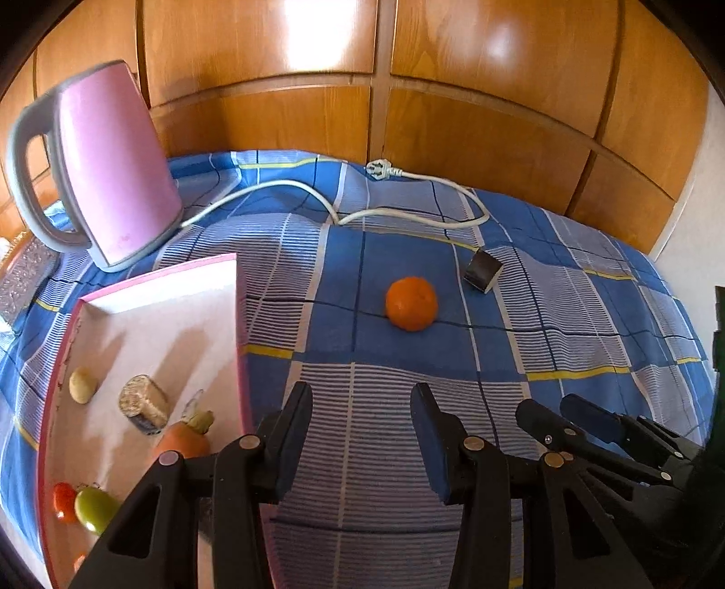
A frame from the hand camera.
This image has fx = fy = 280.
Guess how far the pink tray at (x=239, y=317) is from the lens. 0.173 m
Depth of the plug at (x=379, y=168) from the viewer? 0.369 m
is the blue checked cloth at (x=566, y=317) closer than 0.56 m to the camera Yes
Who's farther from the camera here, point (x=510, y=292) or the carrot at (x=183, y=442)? Point (x=510, y=292)
